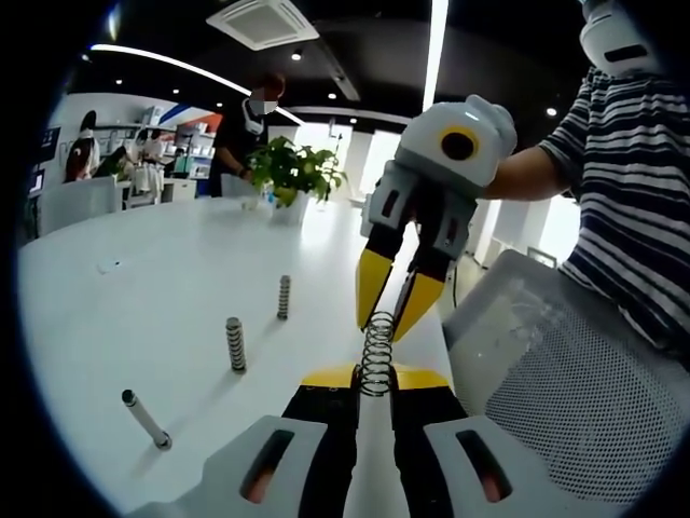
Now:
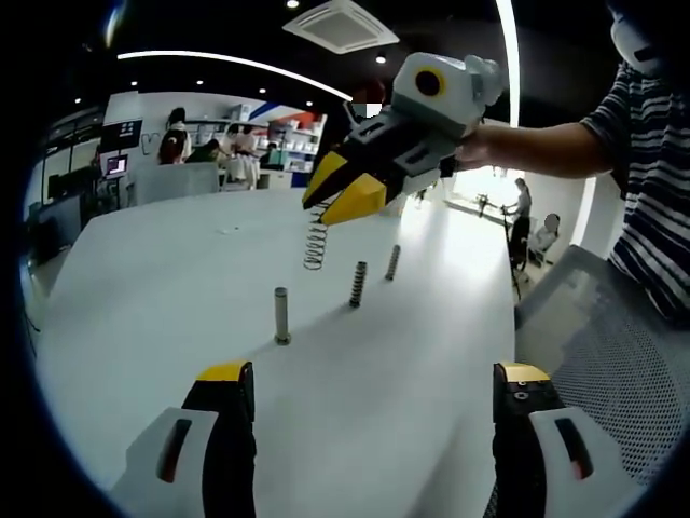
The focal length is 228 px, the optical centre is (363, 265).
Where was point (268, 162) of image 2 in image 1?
[174, 170]
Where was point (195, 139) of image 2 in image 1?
[106, 147]
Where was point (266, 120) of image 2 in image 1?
[175, 123]
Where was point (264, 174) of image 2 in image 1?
[168, 183]
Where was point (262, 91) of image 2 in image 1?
[175, 91]
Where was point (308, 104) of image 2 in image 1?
[218, 105]
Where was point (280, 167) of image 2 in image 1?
[185, 175]
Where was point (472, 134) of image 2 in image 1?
moved
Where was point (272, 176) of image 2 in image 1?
[176, 185]
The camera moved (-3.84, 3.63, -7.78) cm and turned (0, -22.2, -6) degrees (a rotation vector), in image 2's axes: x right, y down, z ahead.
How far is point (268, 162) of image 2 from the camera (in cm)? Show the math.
Same point in image 1: (174, 170)
Lens distortion: too large to triangulate
Depth ≈ 349.8 cm
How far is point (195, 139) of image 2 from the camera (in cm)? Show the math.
Same point in image 1: (106, 147)
Lens distortion: too large to triangulate
Depth ≈ 309.4 cm
